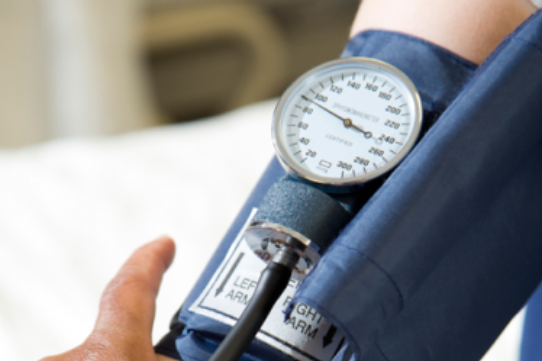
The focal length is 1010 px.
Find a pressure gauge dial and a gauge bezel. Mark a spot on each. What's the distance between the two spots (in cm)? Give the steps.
Pressure gauge dial: at (347, 122), depth ~ 34.8 cm
Gauge bezel: at (363, 177), depth ~ 33.6 cm
Difference in the image plane ~ 2.0 cm
Depth difference = 34.8 - 33.6 = 1.2 cm
Total distance = sqrt(difference in the image plane**2 + depth difference**2) = sqrt(2.0**2 + 1.2**2) = 2.3 cm
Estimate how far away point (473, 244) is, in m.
0.35
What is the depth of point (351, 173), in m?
0.34
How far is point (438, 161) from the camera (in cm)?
31.5
